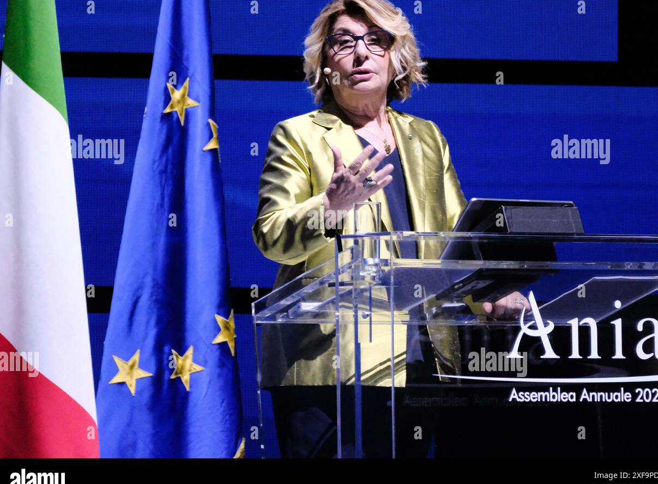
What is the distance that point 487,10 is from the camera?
7.44 metres

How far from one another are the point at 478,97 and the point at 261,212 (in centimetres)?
192

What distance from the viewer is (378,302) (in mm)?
3937

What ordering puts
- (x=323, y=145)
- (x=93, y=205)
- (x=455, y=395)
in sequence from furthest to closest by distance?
(x=93, y=205), (x=323, y=145), (x=455, y=395)

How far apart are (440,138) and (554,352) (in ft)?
7.94

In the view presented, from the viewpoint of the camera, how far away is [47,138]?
6.40 metres

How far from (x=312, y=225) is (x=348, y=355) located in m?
1.03

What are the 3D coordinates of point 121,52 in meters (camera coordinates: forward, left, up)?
(7.24, 0.88, 0.80)

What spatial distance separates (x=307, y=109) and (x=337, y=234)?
312cm

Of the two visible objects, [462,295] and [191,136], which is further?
[191,136]

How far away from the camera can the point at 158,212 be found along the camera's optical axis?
641cm

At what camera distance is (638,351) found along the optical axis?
4.04m

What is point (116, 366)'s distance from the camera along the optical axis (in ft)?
20.6

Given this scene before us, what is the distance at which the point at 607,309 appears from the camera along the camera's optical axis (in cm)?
406

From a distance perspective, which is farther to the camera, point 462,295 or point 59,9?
point 59,9

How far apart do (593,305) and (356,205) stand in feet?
2.01

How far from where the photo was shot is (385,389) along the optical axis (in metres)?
3.95

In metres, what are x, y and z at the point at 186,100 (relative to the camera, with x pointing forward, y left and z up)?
(6.60, 0.55, 0.55)

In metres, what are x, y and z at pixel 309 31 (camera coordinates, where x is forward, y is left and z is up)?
(7.14, 0.08, 0.88)

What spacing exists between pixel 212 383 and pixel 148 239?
59cm

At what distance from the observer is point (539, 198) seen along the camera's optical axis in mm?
7172

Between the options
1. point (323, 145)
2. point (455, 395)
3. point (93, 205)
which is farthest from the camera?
point (93, 205)

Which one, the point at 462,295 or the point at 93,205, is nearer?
the point at 462,295
